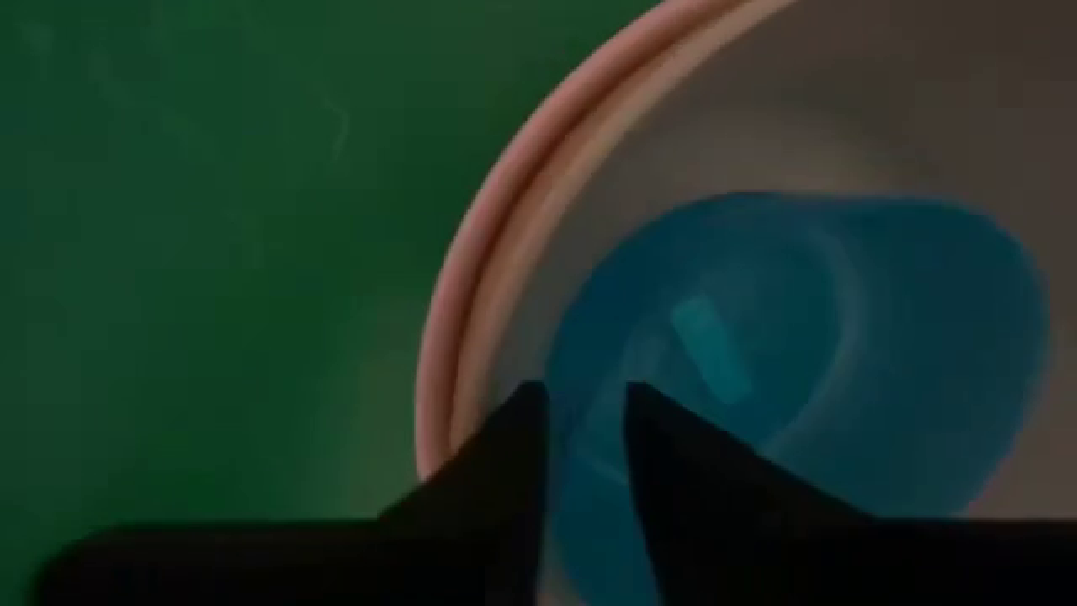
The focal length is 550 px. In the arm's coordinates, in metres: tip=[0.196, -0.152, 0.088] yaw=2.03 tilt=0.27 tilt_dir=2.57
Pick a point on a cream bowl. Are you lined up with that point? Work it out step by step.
Cream bowl: pixel (943, 101)
Where the gripper would land: (510, 305)
Offset right in the picture ≈ 0.087 m
Offset up in the picture ≈ 0.062 m
Picture right, in the arm's axes = (cos(yaw), sin(yaw)) = (cos(2.03), sin(2.03)) = (-0.443, 0.896)
Picture up, in the arm's axes = (-sin(yaw), cos(yaw)) = (-0.896, -0.443)
Move = offset right · picture right + offset up · picture up = 0.087 · (-0.443, 0.896) + 0.062 · (-0.896, -0.443) = (-0.094, 0.050) m
Target = tip + move = (0.196, -0.152) + (-0.094, 0.050) = (0.102, -0.102) m
Length of the move = √((-0.094)² + 0.050²) = 0.106 m
Lined up (within 0.02 m)? 0.106 ≥ 0.02, so no
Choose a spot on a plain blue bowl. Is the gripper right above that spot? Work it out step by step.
Plain blue bowl: pixel (842, 337)
Where the gripper would land: (510, 305)
Offset right in the picture ≈ 0.077 m
Offset up in the picture ≈ 0.003 m
Picture right, in the arm's axes = (cos(yaw), sin(yaw)) = (cos(2.03), sin(2.03)) = (-0.443, 0.896)
Picture up, in the arm's axes = (-sin(yaw), cos(yaw)) = (-0.896, -0.443)
Move = offset right · picture right + offset up · picture up = 0.077 · (-0.443, 0.896) + 0.003 · (-0.896, -0.443) = (-0.037, 0.068) m
Target = tip + move = (0.196, -0.152) + (-0.037, 0.068) = (0.159, -0.084) m
Length of the move = √((-0.037)² + 0.068²) = 0.077 m
Lined up (within 0.02 m)? 0.077 ≥ 0.02, so no
